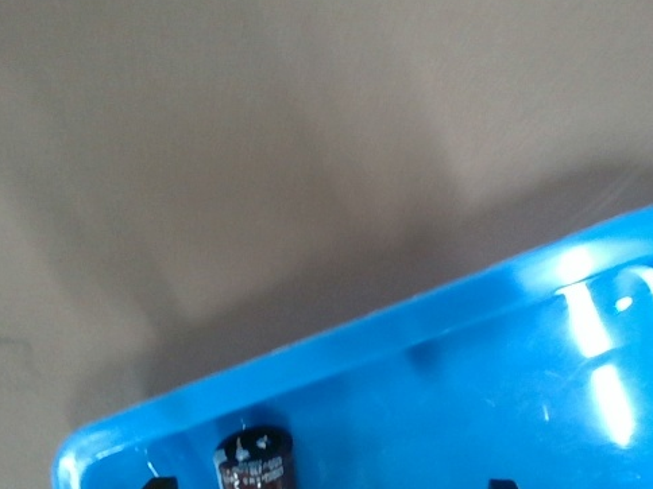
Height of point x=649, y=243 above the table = 4 centimeters
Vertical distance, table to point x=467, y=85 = 0 centimeters
